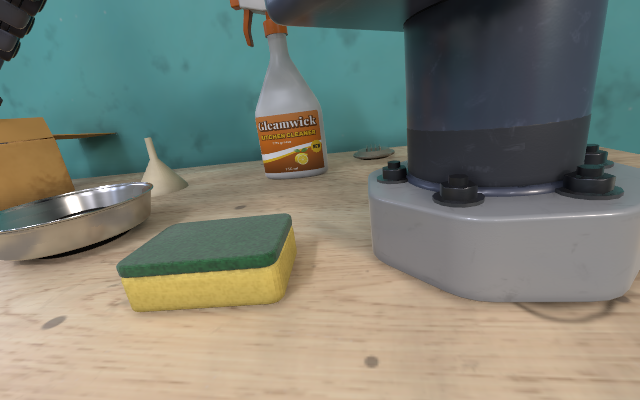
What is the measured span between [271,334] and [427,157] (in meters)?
0.132

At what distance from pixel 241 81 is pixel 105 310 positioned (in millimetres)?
573

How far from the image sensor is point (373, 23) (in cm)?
16.9

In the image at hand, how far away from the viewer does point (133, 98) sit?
0.694 metres

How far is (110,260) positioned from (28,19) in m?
0.378

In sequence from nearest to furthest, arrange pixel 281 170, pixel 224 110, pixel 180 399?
1. pixel 180 399
2. pixel 281 170
3. pixel 224 110

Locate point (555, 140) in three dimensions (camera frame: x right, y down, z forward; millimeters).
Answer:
(117, -30, 144)

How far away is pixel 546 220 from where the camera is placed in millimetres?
126

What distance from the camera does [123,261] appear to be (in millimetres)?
167

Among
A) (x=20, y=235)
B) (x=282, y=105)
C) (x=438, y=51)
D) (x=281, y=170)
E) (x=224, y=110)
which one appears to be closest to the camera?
(x=438, y=51)

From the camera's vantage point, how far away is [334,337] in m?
0.135

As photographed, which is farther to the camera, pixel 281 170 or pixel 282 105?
pixel 281 170

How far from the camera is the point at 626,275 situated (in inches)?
5.21

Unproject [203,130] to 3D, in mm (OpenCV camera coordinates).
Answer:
(-280, -167, 693)

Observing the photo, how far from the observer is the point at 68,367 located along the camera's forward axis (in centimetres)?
13.8

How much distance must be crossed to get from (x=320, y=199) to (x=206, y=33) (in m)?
0.518

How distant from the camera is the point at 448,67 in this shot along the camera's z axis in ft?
0.492

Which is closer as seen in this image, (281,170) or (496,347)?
(496,347)

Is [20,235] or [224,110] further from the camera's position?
[224,110]

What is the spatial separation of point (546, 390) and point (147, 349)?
0.556ft

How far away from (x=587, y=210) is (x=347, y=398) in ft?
0.418

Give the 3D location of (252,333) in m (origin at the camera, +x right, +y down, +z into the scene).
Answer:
(-0.034, 0.067, 0.144)

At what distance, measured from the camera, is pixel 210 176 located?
1.870ft
